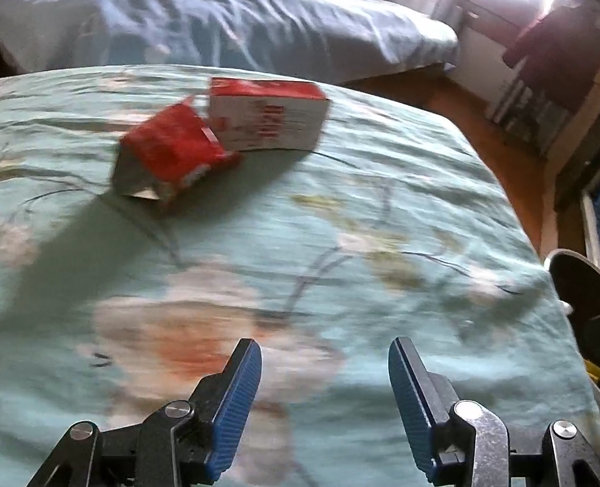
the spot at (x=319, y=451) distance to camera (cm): 11.7
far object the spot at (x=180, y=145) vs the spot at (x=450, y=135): spot at (x=450, y=135)
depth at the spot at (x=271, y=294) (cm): 16.4
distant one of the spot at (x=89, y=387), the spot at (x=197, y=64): spot at (x=197, y=64)
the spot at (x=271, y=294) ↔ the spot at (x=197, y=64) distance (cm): 42.4
